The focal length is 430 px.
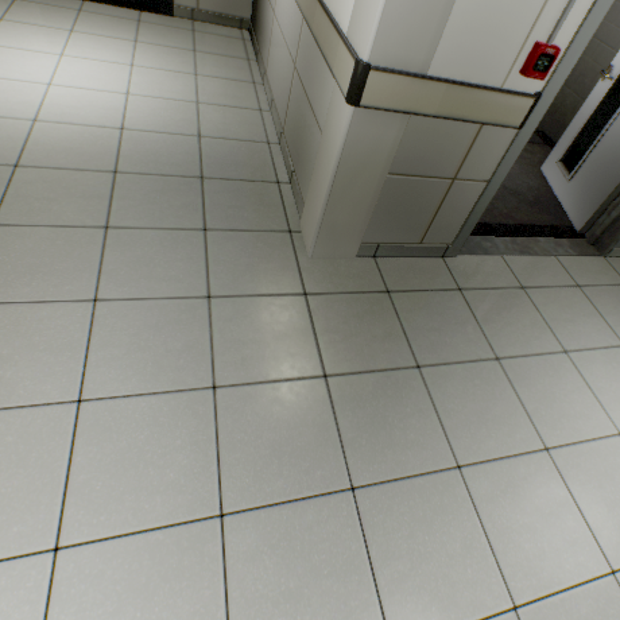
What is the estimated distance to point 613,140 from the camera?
304 centimetres

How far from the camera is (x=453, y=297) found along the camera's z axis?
258 cm

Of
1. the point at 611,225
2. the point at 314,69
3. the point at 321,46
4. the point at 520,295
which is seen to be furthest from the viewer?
the point at 611,225

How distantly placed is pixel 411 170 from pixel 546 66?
0.77m

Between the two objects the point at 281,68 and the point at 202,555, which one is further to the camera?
the point at 281,68

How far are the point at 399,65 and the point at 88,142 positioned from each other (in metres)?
2.10

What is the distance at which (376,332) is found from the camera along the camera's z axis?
90.5 inches

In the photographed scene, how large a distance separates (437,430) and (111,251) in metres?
1.84

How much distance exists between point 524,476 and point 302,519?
1.03 meters

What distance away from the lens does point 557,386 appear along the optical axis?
91.0 inches

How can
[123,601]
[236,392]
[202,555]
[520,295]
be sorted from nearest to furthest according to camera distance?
[123,601], [202,555], [236,392], [520,295]

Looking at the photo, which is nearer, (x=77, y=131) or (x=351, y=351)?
(x=351, y=351)

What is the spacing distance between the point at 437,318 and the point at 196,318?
1.31 meters

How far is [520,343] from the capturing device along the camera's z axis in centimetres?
246

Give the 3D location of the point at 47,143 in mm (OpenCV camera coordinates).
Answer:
(-1600, -1038, 2707)

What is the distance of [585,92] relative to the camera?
4.03 meters

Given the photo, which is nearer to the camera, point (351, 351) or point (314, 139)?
point (351, 351)

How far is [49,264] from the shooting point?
2.16 m

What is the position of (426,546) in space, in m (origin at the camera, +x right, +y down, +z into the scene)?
(0.45, 0.89, 1.71)

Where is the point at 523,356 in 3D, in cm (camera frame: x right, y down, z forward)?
(122, 26, 240)

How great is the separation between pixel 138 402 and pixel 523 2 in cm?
226

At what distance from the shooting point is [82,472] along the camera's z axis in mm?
1660

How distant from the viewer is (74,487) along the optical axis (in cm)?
163
